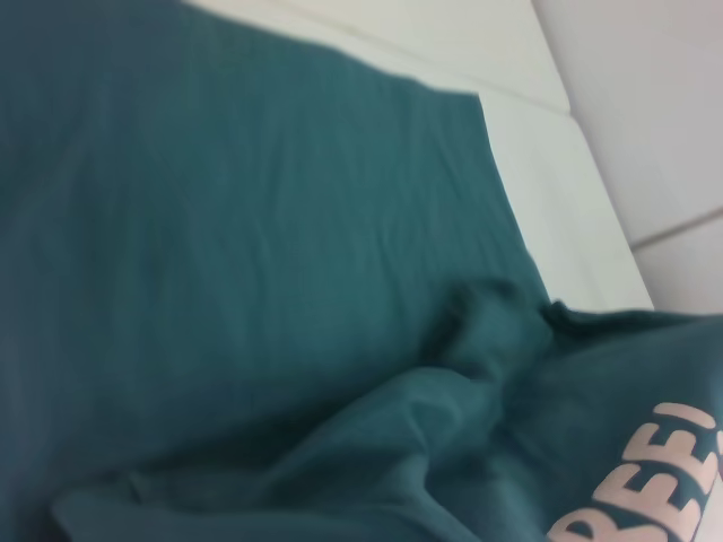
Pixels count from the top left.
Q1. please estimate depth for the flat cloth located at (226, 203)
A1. approximately 37.4 centimeters

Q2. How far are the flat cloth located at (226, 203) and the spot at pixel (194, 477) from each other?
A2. approximately 15.0 centimeters

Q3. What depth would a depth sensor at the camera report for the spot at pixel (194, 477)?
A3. approximately 28.9 centimeters

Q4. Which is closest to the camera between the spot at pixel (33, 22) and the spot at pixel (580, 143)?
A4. the spot at pixel (33, 22)

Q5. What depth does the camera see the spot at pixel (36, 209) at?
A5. approximately 28.7 centimeters

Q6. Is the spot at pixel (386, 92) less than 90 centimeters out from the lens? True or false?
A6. true

